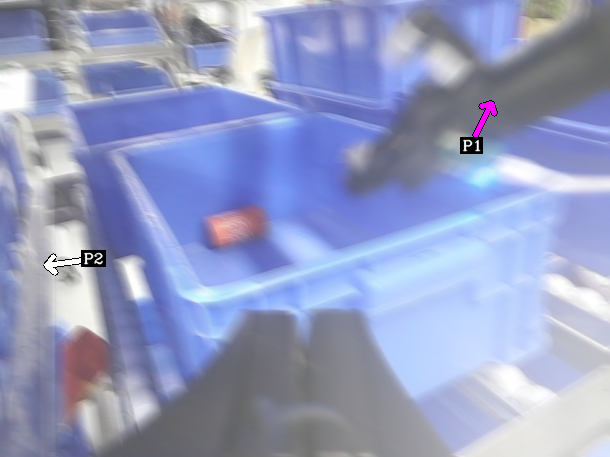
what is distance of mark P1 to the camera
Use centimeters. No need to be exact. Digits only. 36
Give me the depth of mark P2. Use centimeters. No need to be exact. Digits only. 59
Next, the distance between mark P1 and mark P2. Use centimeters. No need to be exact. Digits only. 53
